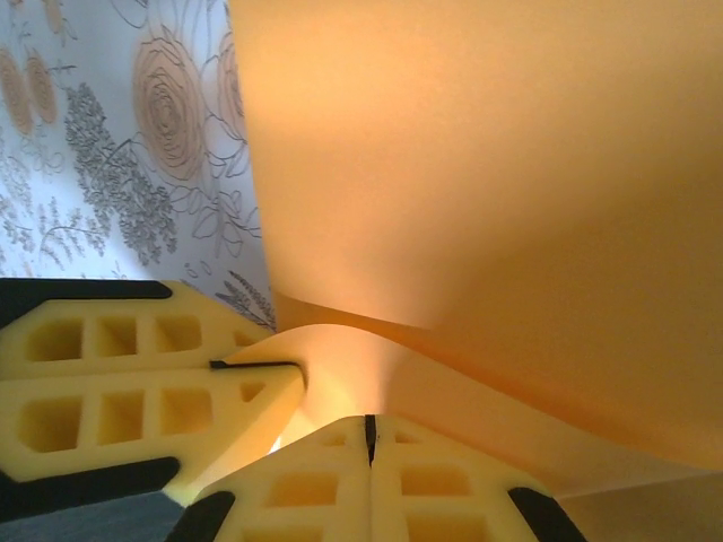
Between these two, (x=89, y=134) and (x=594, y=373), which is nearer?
(x=594, y=373)

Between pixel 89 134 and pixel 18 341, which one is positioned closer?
pixel 18 341

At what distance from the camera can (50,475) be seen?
0.247 ft

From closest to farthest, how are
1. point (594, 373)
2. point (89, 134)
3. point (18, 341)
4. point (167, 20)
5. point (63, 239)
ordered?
point (594, 373) → point (18, 341) → point (167, 20) → point (89, 134) → point (63, 239)

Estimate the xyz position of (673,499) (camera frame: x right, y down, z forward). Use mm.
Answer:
(46, 34, 65)

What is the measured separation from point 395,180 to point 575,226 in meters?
0.032

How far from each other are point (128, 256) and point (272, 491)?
0.144 metres

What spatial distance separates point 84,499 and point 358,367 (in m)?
0.056

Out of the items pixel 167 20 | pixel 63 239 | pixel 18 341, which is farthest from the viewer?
pixel 63 239

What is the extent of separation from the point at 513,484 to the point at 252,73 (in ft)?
0.303

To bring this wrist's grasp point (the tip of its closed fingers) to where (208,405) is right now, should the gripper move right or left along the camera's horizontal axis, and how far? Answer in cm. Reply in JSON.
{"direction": "left", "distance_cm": 3.6}

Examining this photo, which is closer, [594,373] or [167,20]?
[594,373]

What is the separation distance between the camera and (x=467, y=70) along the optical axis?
0.215ft

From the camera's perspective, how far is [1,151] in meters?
0.257

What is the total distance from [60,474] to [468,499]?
0.069m

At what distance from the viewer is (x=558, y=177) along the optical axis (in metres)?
0.062

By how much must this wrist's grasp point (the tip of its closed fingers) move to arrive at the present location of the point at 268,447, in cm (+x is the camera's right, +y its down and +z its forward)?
(-2.4, 0.7, 1.3)

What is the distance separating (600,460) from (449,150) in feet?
0.181

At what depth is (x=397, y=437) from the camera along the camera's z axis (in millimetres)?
80

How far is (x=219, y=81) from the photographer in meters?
0.106

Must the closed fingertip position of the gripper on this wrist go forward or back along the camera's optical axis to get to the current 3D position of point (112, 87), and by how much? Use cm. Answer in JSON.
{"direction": "forward", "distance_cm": 5.0}

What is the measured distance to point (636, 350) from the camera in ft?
0.205

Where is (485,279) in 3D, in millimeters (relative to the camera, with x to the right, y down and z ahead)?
(21, 2, 75)

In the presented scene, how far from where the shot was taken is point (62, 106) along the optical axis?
177mm

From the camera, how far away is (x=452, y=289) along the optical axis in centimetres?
8.1

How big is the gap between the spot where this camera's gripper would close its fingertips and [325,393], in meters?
0.020

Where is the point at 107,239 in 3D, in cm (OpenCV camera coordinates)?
(-10.9, -1.3, 18.6)
